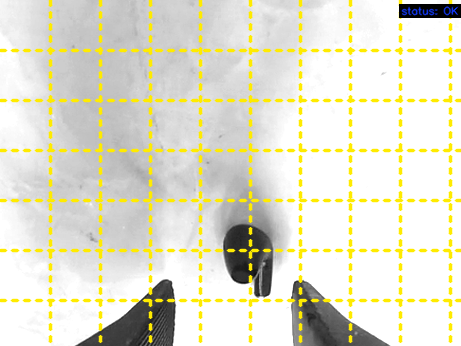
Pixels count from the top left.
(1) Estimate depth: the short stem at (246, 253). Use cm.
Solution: 14.2 centimetres
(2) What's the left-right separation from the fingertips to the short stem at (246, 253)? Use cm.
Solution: right by 0.4 centimetres
